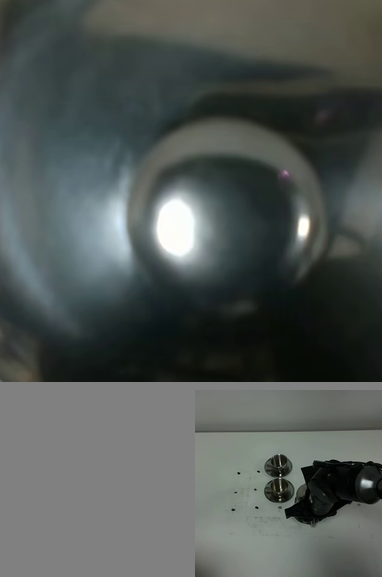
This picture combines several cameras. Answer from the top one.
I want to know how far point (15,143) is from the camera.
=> 155 millimeters.
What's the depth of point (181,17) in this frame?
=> 157 millimeters.
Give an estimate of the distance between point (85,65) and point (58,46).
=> 7 millimeters.
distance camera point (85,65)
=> 156 millimeters.
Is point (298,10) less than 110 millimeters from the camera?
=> Nope.
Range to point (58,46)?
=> 156 millimeters.
